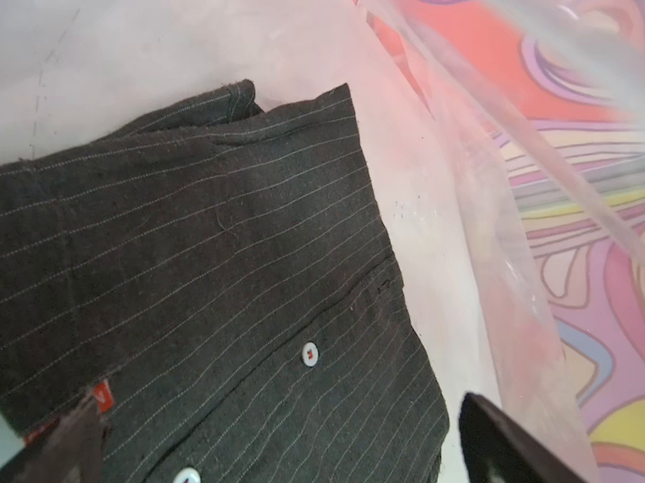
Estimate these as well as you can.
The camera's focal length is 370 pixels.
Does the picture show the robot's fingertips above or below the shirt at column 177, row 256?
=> below
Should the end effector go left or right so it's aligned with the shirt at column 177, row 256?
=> left
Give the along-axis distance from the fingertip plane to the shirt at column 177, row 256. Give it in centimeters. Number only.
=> 6.7
